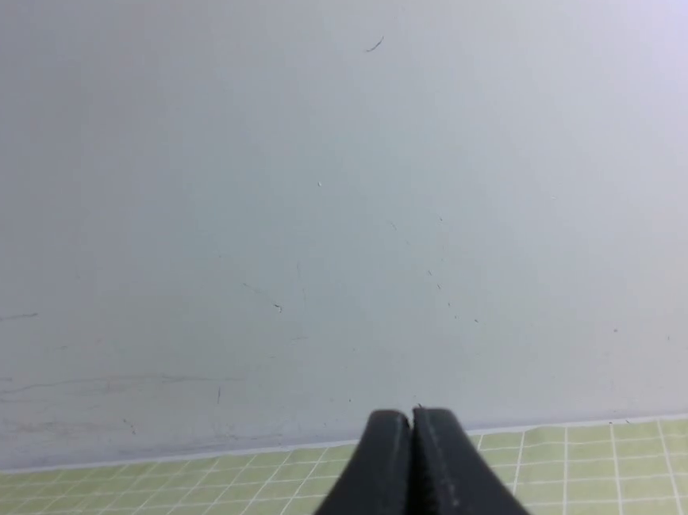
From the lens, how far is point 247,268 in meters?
0.87

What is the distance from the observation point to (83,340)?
973 mm

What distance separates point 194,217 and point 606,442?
1.743 feet

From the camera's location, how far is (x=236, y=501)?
786 millimetres

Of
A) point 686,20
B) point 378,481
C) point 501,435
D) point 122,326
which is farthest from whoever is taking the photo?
point 122,326

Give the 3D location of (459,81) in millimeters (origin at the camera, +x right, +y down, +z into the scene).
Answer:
(118, -181, 736)

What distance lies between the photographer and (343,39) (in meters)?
0.76

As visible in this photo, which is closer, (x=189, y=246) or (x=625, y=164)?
(x=625, y=164)

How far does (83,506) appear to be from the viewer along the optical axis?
0.88m

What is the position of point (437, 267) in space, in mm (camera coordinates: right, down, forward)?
(104, 11, 794)

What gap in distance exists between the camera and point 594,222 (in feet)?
2.39

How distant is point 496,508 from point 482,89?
2.264ft

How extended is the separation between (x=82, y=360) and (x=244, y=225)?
315mm

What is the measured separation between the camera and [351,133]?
2.579 ft

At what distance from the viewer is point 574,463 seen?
27.63 inches

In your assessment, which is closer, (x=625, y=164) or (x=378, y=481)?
(x=378, y=481)

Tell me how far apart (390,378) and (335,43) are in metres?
0.38

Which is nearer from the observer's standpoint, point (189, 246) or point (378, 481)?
point (378, 481)

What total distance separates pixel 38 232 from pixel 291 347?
361mm

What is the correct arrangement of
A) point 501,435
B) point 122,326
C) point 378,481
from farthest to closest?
point 122,326 → point 501,435 → point 378,481

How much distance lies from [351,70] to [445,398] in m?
0.39

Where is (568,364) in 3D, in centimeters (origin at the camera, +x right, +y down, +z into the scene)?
(24.7, 11.8, 77.6)

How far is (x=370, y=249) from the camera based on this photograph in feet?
2.67
